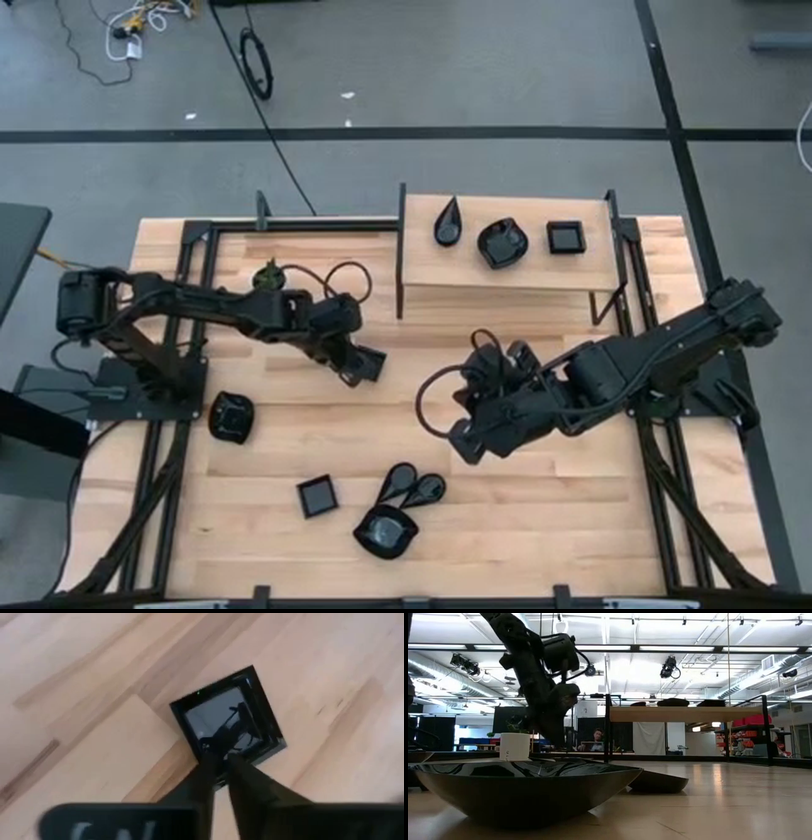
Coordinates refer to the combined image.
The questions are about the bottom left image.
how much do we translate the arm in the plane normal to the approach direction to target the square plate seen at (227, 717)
0.005 m to the right and 0.017 m up
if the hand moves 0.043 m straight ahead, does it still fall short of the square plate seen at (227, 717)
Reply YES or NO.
NO
